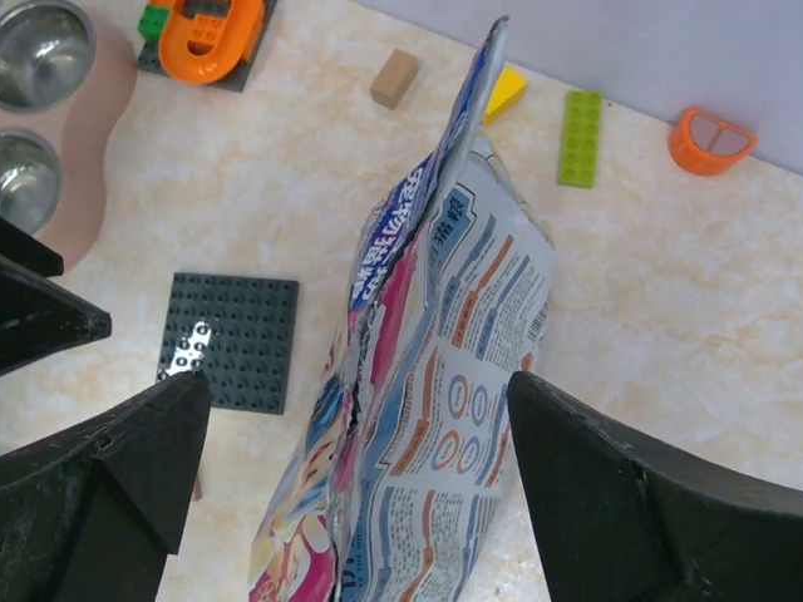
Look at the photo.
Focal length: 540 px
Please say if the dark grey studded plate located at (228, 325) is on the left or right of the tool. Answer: left
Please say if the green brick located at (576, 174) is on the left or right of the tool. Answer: right
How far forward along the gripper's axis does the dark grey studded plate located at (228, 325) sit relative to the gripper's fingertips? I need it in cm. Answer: ~24.2 centimeters
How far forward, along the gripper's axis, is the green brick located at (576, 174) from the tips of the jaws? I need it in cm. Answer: ~34.2 centimeters
